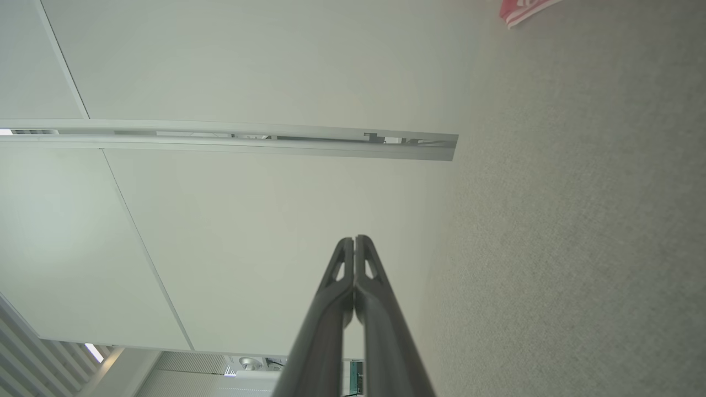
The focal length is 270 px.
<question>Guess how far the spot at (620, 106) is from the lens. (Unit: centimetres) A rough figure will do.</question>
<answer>14</answer>
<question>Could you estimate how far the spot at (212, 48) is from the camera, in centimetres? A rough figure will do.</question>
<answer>63</answer>
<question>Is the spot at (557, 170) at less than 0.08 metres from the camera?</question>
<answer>no</answer>
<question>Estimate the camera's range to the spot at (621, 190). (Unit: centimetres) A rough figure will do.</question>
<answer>14</answer>
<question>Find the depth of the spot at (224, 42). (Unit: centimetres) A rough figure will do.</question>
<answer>62</answer>
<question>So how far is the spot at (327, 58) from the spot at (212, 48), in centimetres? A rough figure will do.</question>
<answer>27</answer>
